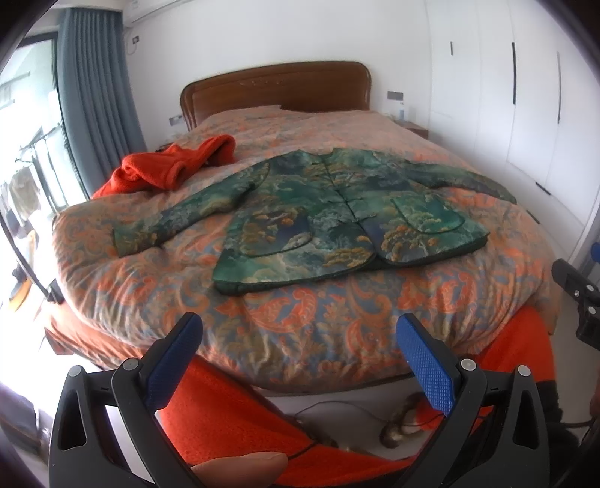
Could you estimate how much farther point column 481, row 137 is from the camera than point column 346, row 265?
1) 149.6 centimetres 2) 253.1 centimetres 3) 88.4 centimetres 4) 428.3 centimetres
3
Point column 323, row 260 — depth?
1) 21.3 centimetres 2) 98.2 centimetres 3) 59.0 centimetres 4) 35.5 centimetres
4
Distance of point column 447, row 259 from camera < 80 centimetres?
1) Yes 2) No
1
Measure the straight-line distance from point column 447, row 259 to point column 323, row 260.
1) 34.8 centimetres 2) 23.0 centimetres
2
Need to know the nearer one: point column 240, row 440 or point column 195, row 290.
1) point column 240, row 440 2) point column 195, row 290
1
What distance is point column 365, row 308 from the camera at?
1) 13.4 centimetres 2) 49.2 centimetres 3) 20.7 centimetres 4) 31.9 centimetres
4
